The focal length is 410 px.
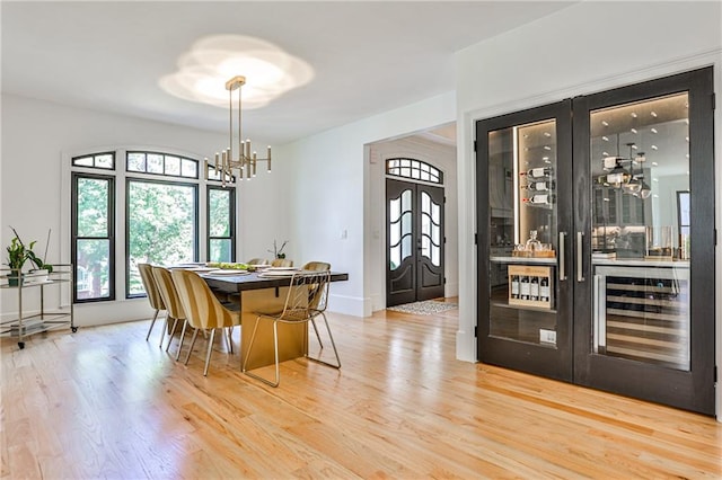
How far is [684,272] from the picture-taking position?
255cm

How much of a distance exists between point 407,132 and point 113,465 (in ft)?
14.7

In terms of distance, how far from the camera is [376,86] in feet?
14.7

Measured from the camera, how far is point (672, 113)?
2604 millimetres

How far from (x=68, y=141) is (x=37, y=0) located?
2654 mm

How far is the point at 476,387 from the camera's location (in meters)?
2.92

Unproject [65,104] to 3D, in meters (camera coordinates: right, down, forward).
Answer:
(-3.60, -1.66, 4.96)

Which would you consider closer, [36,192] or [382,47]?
[382,47]

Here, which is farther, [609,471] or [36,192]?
[36,192]

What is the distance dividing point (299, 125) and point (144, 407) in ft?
14.4

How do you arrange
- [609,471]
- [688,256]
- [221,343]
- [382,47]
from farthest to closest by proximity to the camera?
[221,343] → [382,47] → [688,256] → [609,471]

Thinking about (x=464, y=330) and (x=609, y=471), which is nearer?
(x=609, y=471)

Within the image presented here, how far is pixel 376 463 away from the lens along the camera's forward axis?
1.92m

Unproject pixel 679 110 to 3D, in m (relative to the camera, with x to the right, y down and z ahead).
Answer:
(2.02, -0.82, 2.57)

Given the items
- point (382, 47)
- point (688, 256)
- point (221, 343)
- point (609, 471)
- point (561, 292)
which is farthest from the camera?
point (221, 343)

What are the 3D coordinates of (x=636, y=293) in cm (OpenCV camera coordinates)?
(188, 37, 277)

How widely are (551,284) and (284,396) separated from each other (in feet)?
7.05

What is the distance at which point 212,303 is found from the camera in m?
3.18

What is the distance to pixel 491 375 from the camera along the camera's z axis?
10.4 ft

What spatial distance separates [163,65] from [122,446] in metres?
3.32

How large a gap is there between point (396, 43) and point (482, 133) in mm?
1074

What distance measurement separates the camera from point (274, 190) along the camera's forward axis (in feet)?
23.2

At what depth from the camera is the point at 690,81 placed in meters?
2.48
